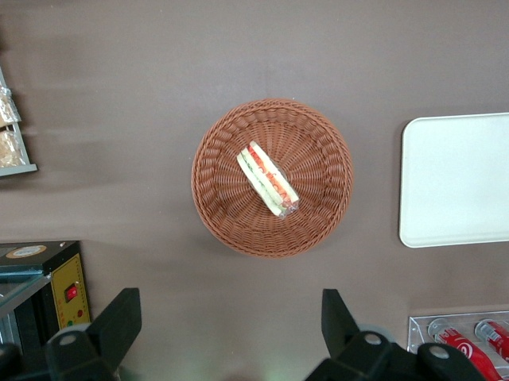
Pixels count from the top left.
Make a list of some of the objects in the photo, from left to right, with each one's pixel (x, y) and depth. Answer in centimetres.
plastic-wrapped bread: [10, 154]; 54.2 cm
gray rack: [14, 128]; 54.0 cm
plastic-wrapped bread: [270, 182]; 51.1 cm
brown wicker basket: [315, 158]; 59.0 cm
red soda bottle: [441, 330]; 65.8 cm
white tray: [455, 188]; 62.4 cm

